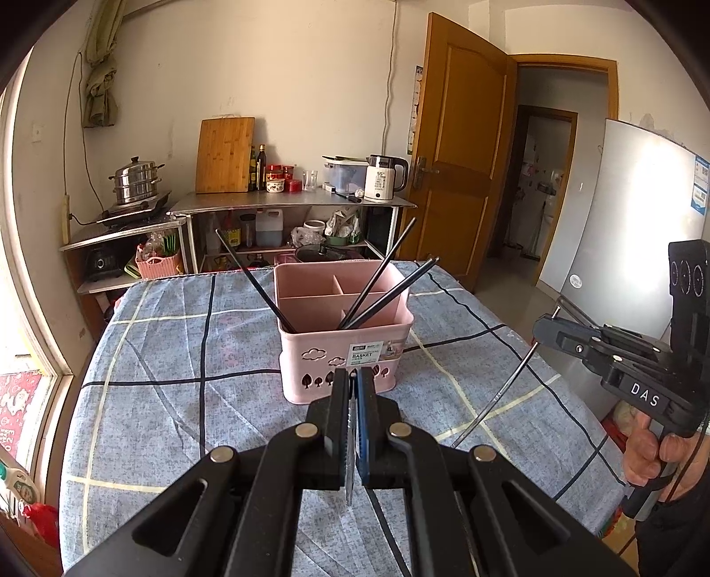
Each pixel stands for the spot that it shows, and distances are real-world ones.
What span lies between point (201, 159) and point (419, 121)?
119.2 cm

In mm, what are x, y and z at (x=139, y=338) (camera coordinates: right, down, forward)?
(-348, 55, 349)

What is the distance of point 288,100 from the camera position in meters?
1.19

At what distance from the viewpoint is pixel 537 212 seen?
3075 mm

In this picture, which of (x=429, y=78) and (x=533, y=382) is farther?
(x=429, y=78)

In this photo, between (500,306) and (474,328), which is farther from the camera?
(500,306)

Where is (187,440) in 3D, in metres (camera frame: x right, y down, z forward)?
(-0.182, 0.150, 0.236)

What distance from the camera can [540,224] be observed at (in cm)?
319.2

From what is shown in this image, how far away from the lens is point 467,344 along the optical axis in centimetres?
43.8

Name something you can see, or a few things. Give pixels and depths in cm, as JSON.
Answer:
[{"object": "pink basket", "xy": [341, 310], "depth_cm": 31.2}]

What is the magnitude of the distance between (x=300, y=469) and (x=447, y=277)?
2.124ft

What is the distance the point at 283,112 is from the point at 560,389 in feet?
5.50

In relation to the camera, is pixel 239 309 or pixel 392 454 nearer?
pixel 392 454

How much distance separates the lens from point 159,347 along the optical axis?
0.34 metres

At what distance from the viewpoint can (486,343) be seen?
1.455 feet

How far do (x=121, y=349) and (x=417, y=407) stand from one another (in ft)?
1.50

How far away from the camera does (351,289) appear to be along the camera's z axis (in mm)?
351

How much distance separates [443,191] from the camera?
4.796ft
